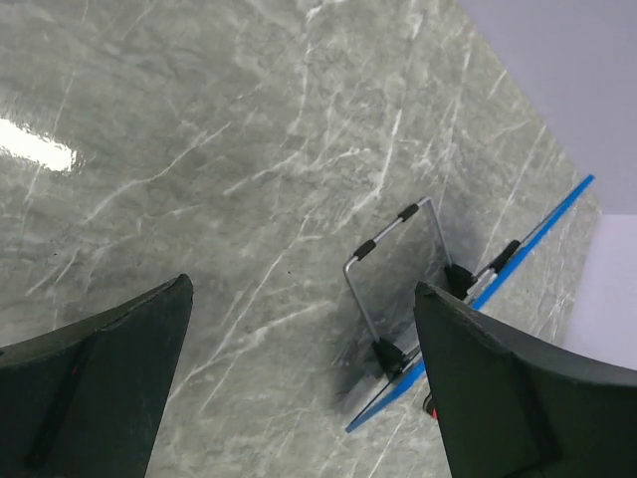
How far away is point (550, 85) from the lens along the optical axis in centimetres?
55.2

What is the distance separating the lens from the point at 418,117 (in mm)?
448

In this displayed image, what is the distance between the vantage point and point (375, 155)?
41.4 centimetres

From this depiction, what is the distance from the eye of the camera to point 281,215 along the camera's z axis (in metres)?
0.353

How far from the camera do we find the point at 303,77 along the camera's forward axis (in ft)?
1.146

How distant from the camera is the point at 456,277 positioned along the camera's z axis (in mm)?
504

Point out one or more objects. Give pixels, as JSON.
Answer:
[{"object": "wire stand", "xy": [393, 269]}]

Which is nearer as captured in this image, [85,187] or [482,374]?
[482,374]

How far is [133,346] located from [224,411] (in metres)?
0.268

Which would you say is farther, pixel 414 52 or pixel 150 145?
pixel 414 52

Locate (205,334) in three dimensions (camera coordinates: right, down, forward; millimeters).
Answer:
(-92, 77, 322)

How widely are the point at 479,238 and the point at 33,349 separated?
0.555m

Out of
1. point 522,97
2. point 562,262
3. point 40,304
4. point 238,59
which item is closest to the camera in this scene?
point 40,304

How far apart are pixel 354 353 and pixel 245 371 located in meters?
0.133

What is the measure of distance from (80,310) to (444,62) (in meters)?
0.457

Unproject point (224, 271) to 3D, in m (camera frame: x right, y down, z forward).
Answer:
(-0.077, 0.025, 0.325)

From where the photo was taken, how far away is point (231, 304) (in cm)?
33.3

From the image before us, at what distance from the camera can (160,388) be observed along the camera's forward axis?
0.401 feet
